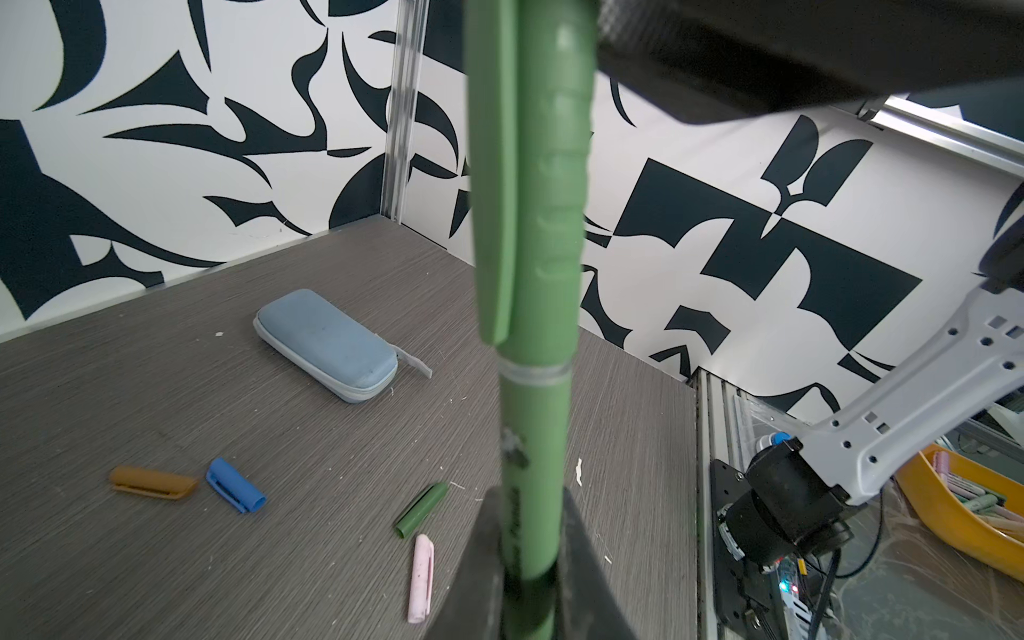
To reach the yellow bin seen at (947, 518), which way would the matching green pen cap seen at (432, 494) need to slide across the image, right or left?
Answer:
right
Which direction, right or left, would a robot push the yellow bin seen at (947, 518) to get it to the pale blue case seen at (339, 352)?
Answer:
left
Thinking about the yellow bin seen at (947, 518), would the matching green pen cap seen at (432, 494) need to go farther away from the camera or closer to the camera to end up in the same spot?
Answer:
farther
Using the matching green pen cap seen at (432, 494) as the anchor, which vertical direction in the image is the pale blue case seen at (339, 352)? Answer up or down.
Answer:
up
